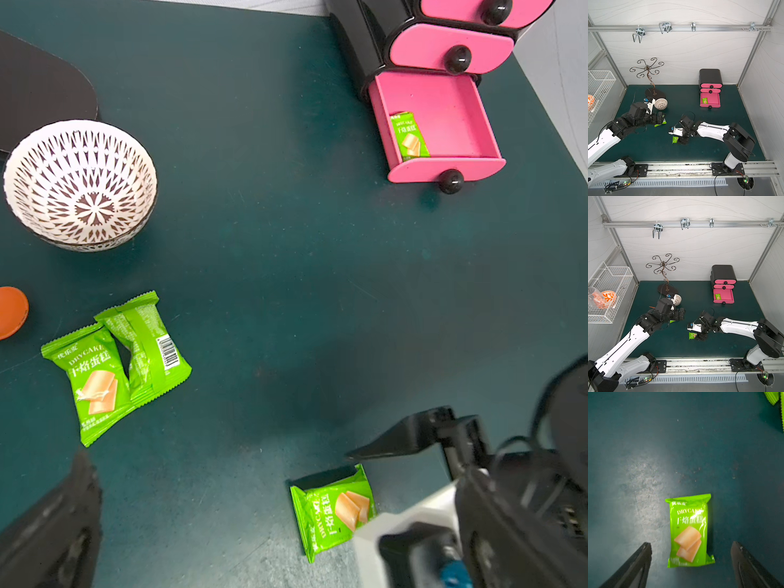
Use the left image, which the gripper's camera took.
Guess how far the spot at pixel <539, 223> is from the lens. Depth: 533 millimeters.
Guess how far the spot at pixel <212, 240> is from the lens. Depth: 365 millimeters.
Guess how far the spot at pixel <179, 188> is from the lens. Depth: 372 millimeters.
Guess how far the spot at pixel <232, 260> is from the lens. Depth: 365 millimeters.
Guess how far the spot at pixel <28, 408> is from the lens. Depth: 274 millimeters.
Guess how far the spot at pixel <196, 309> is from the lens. Depth: 338 millimeters.
